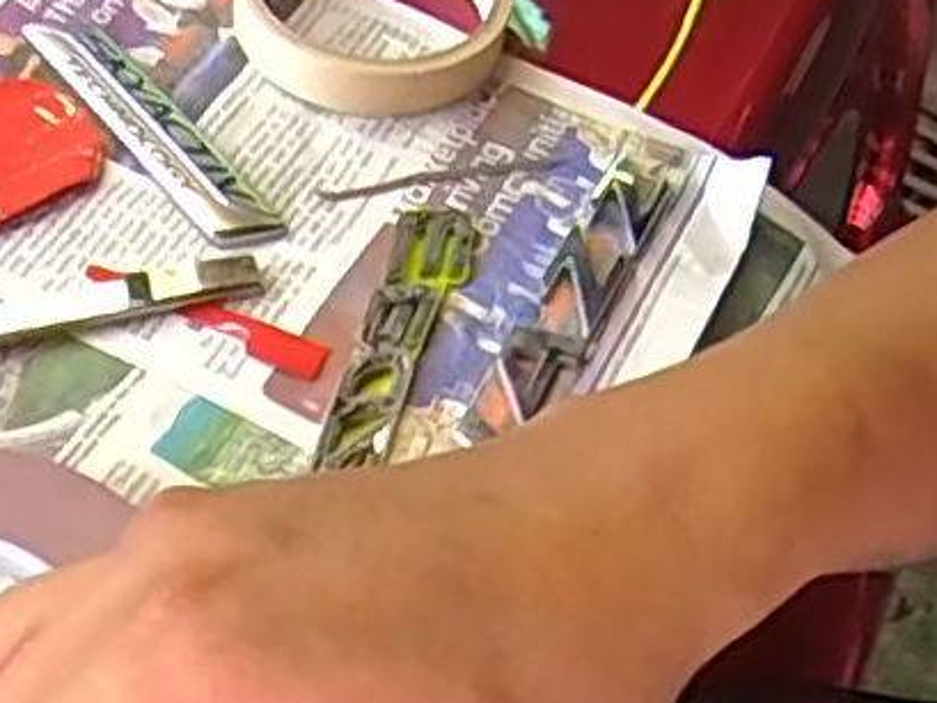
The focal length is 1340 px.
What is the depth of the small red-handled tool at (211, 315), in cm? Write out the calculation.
Edges: (87, 271), (323, 368)
Real span across the line of sight ~ 7.0 cm
Span in the image = sqrt((323 - 87)**2 + (368 - 271)**2) = 255 px
Distance = focal length * real span / span in the image = 1340 * 7.0 / 255 = 36.8 cm
